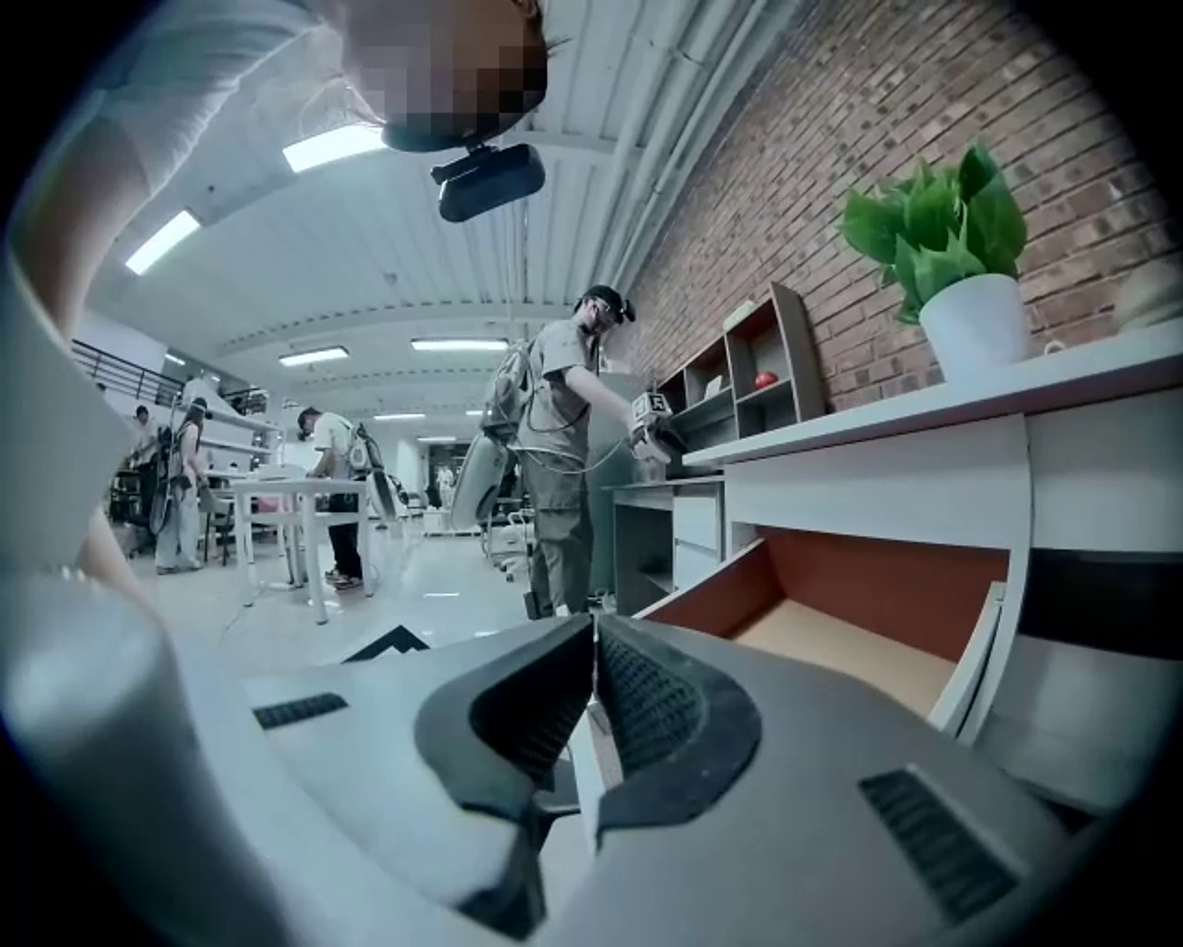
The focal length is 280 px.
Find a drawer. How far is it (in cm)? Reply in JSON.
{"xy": [695, 515], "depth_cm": 68.8}
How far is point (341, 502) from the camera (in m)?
1.551
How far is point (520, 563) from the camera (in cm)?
243.5
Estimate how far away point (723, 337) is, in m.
0.947
